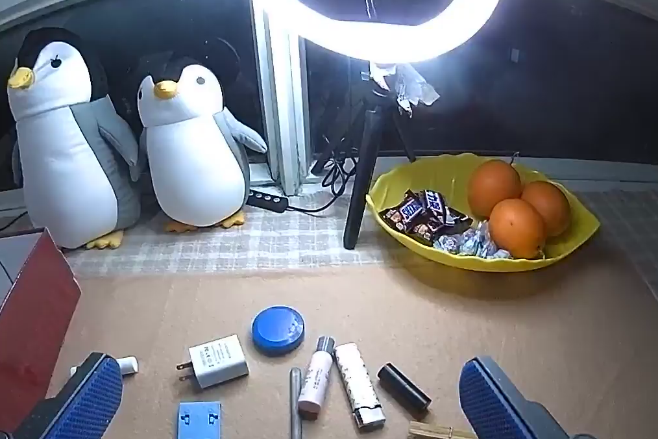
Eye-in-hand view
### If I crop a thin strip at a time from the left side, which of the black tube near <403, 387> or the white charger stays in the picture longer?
the black tube

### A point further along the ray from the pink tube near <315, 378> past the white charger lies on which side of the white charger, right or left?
left

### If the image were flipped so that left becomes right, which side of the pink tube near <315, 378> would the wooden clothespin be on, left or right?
left

